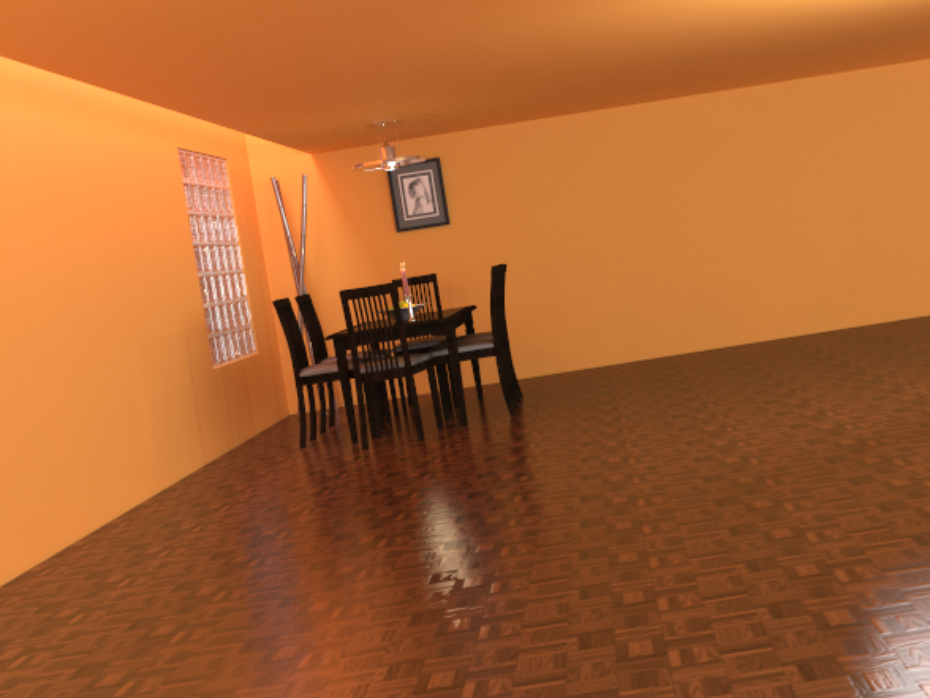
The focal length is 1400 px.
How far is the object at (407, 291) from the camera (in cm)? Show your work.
Edges: (401, 261), (411, 320)
Actual span: about 32.2 cm
Apparent span = sqrt((411 - 401)^2 + (320 - 261)^2) = 60 px
Depth = focal length * actual span / apparent span = 1400 * 32.2 / 60 = 751.3 cm
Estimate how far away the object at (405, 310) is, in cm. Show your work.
Edges: (373, 298), (438, 305)
Actual span: about 36.3 cm
Apparent span = sqrt((438 - 373)^2 + (305 - 298)^2) = 65 px
Depth = focal length * actual span / apparent span = 1400 * 36.3 / 65 = 781.8 cm
